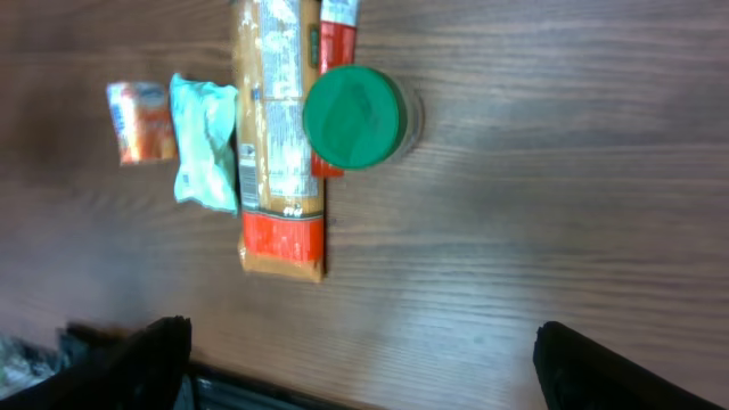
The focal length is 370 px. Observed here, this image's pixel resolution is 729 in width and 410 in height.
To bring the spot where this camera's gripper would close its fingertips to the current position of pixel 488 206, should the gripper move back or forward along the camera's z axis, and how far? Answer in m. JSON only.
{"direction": "forward", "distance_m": 0.201}

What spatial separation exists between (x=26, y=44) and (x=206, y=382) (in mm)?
455

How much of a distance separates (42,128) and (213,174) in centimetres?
29.3

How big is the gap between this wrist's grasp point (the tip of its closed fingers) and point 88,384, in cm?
5.7

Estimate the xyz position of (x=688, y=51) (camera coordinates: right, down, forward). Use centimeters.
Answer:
(20.8, -9.6, 23.3)

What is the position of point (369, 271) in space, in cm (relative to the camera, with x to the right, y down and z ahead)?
(0.8, 6.4, 34.5)

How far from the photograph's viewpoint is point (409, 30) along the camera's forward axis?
28.8 centimetres

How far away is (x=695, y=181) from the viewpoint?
0.245 m

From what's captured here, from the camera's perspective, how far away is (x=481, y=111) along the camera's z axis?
282mm

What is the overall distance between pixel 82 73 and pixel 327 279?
1.200ft

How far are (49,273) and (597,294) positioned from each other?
67.3 centimetres

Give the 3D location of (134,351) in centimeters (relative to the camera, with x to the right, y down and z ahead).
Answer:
(-4.6, 3.0, 7.5)

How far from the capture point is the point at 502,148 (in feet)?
0.927

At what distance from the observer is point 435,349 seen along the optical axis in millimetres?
339

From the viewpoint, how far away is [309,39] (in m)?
0.293

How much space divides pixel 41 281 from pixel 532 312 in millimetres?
650

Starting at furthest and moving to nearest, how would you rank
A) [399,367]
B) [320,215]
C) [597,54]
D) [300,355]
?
[300,355] → [399,367] → [320,215] → [597,54]

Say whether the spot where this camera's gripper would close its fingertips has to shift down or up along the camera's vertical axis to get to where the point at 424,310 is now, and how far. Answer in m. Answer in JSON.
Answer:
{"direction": "down", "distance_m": 0.062}

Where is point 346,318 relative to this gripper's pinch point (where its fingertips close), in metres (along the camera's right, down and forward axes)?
(-0.014, 0.079, 0.270)

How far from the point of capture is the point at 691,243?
25.3 cm

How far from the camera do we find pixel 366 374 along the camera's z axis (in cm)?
37.2

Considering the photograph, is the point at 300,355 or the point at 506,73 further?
the point at 300,355

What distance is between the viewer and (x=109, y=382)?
6.7 centimetres

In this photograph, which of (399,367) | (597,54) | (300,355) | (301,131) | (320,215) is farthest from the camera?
(300,355)

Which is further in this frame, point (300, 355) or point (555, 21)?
point (300, 355)

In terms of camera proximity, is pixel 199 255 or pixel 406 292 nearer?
pixel 406 292

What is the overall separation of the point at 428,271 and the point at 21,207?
0.568 m
